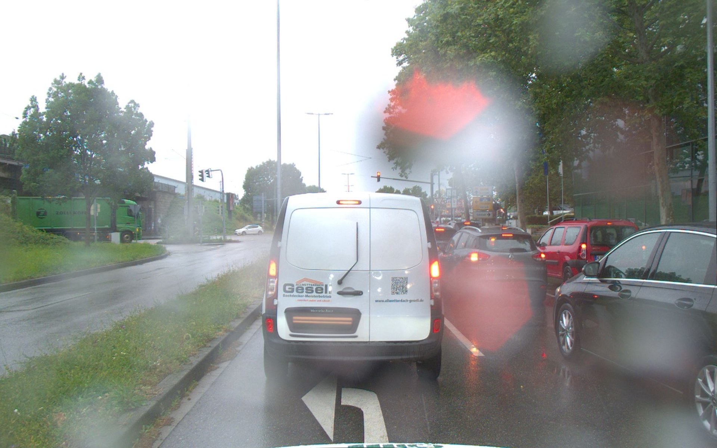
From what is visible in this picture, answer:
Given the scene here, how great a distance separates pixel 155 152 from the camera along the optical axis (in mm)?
31441

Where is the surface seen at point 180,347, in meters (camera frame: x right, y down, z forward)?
(-1.91, 1.26, 6.27)

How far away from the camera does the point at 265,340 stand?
5390mm

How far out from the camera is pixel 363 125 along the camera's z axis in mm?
5523

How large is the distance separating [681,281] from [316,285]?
307cm

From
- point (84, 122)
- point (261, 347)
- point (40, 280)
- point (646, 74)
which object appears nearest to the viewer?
point (261, 347)

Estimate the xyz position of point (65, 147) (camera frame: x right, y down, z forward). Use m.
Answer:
(-15.34, -3.57, 30.93)

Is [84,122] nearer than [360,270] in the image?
No

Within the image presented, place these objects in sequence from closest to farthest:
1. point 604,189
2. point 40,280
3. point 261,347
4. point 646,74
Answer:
1. point 261,347
2. point 646,74
3. point 40,280
4. point 604,189

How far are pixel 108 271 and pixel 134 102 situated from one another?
1168 cm

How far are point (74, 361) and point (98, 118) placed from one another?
27762 millimetres

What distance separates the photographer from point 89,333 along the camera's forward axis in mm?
7823

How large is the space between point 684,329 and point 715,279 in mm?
434

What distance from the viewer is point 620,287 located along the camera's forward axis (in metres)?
6.08

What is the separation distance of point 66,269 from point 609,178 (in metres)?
36.0

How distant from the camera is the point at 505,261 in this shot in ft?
37.4

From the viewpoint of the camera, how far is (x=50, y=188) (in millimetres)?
30254

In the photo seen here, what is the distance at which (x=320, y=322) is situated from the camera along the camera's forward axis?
5.45 m

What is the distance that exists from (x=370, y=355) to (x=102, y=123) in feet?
97.1

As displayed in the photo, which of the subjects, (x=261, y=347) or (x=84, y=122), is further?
(x=84, y=122)

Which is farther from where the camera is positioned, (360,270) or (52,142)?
(52,142)

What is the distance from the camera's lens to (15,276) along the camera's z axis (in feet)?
59.0

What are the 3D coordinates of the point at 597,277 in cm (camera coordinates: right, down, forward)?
(247, 58, 641)
